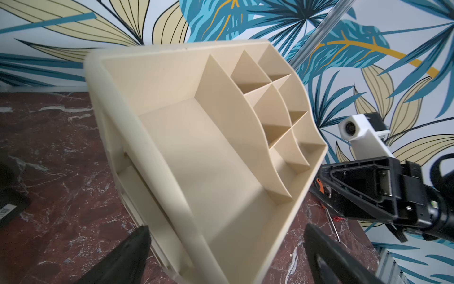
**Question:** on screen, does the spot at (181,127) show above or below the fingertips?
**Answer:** above

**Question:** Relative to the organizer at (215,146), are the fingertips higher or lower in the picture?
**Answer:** lower

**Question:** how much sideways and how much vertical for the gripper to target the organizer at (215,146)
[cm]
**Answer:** 1.2 left / 0.6 up

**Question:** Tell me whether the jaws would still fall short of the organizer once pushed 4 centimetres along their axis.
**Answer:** yep

